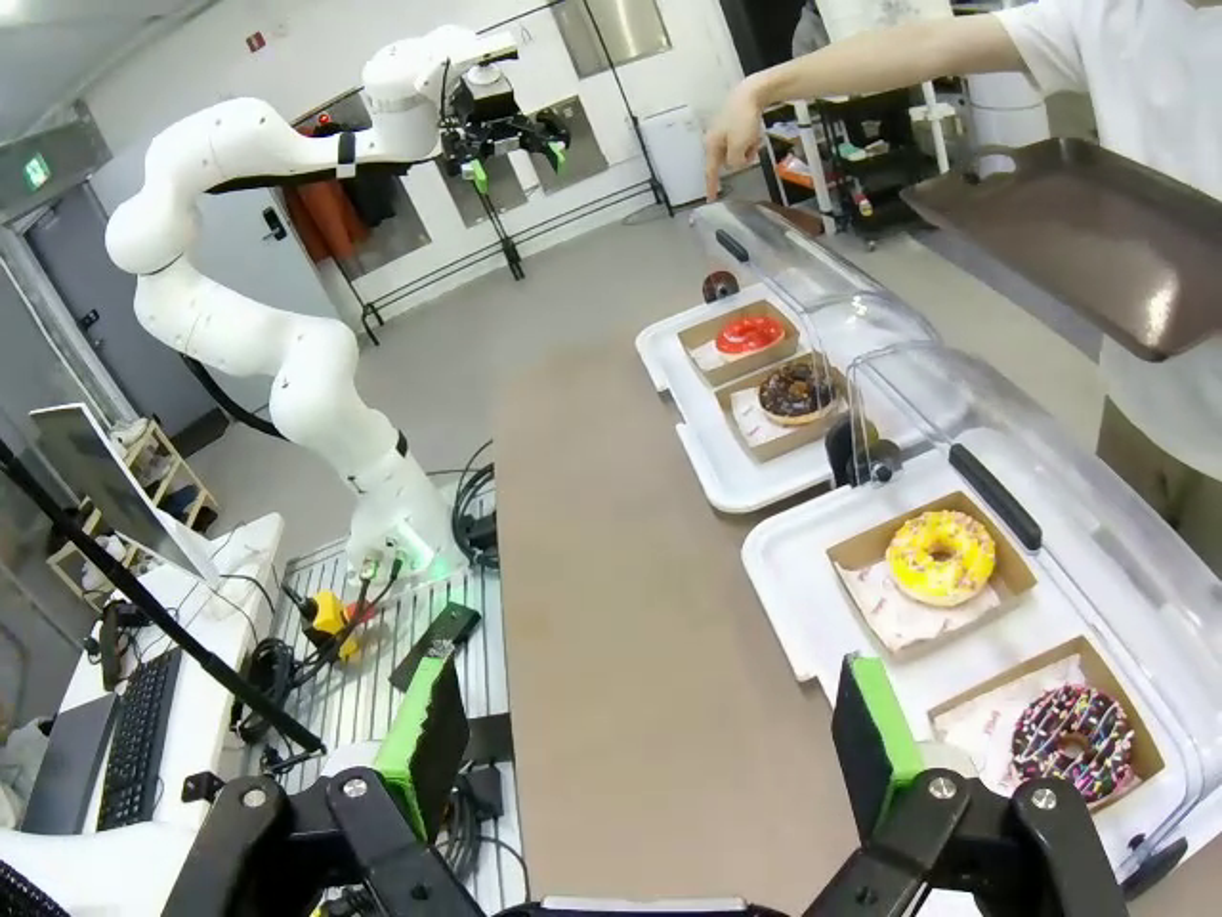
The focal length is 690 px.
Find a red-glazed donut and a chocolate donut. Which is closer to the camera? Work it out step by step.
Red-glazed donut: pixel (745, 335), depth: about 90.7 cm
Chocolate donut: pixel (1075, 734), depth: about 38.0 cm
Depths: 38.0 < 90.7
Closer: chocolate donut
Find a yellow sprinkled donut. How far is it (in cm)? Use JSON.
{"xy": [944, 553], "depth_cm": 55.9}
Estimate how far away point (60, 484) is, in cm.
242.1
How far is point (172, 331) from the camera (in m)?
0.793
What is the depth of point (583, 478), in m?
0.865
